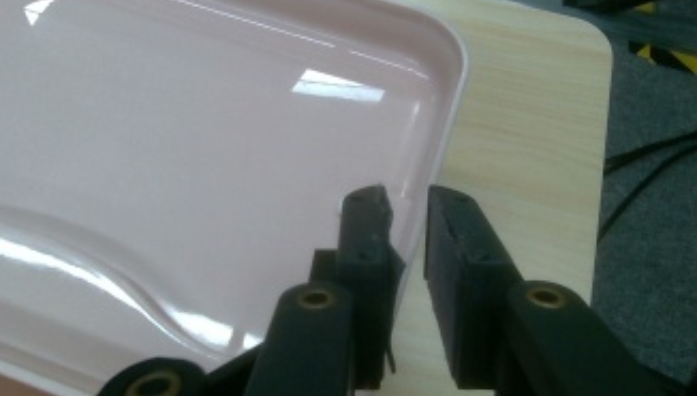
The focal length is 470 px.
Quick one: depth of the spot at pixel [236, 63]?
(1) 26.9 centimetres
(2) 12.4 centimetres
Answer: 1
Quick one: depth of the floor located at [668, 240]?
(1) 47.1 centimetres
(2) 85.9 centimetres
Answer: 2
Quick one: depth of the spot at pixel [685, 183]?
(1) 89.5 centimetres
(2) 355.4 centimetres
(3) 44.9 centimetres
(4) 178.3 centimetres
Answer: 1
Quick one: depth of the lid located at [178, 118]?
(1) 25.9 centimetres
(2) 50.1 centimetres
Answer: 1
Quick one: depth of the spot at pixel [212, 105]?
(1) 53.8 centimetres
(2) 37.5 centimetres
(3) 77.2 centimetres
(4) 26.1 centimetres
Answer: 4
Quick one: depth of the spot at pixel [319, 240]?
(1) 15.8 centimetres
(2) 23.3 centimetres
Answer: 2
